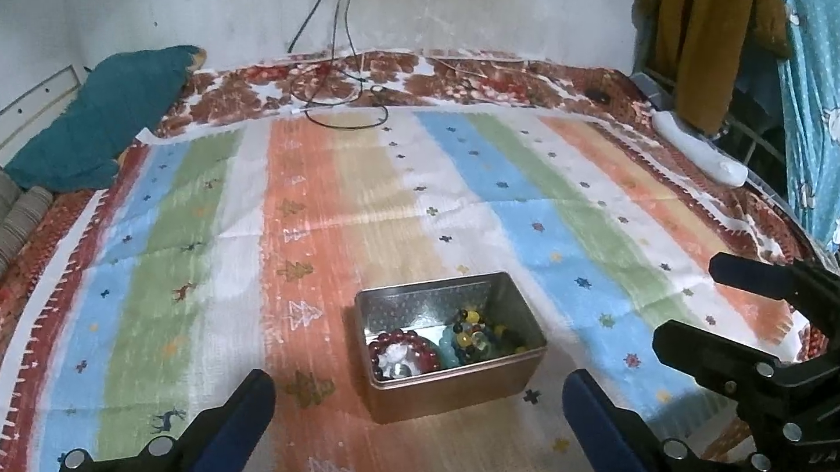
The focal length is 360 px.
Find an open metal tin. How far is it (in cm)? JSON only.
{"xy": [503, 386], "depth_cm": 28.2}
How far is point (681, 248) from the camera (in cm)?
49.9
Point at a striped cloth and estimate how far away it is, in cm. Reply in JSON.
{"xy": [354, 194], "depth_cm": 50.6}
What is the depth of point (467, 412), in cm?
28.5
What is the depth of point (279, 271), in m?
0.381
